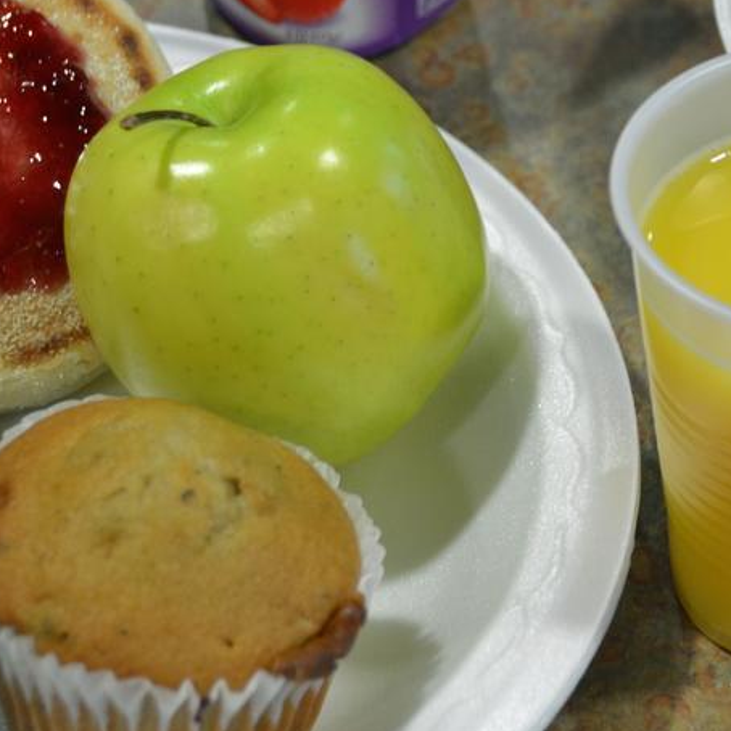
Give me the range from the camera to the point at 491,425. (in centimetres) 51.7 cm
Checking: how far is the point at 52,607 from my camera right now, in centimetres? 43.9 cm
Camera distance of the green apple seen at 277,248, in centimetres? 47.6 cm
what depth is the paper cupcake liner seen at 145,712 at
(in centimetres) 43.8 cm
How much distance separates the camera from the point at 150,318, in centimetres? 48.3 cm
